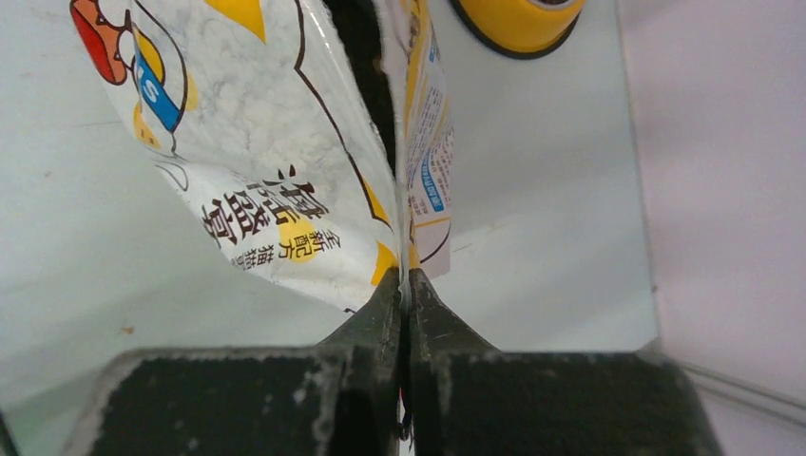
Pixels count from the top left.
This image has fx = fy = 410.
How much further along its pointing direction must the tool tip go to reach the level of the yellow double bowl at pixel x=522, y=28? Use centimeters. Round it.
36 centimeters
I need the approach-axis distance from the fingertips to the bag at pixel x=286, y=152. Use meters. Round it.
0.04 meters
